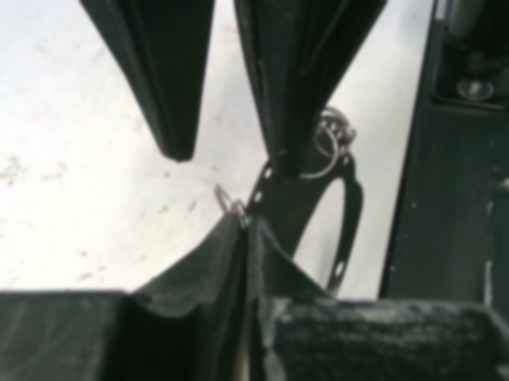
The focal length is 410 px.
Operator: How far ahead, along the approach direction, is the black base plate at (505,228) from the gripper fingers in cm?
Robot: about 7.7 centimeters
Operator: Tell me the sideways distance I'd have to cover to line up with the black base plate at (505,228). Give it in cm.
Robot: right by 18.1 centimeters
